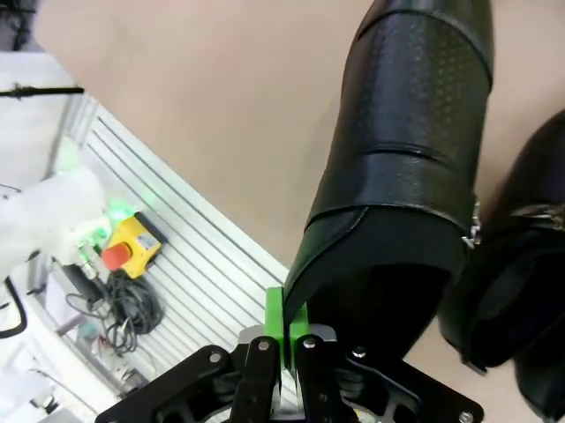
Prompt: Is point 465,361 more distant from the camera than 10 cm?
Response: Yes.

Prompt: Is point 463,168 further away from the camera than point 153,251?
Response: No.

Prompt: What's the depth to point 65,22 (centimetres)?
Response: 31.3 cm.

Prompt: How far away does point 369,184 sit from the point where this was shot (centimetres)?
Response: 10.9 cm.

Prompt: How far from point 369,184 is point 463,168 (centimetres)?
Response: 4.1 cm.

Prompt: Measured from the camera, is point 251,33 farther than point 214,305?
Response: No.

